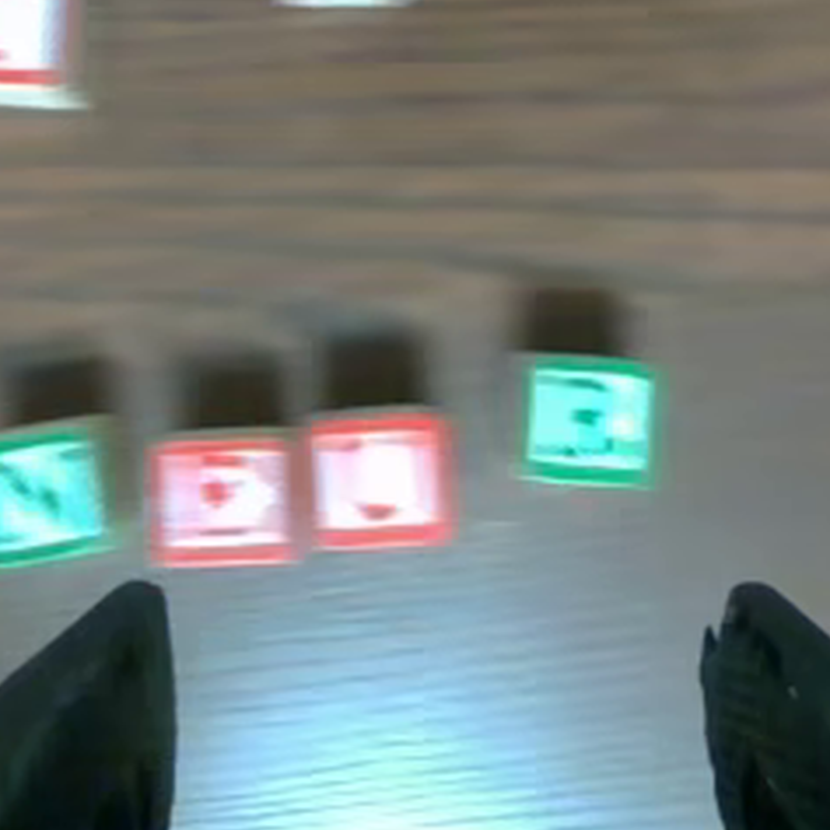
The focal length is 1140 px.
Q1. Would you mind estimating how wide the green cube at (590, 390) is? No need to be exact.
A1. I'd say 3 centimetres.

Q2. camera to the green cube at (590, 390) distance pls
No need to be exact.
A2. The camera is 28 centimetres from the green cube at (590, 390).

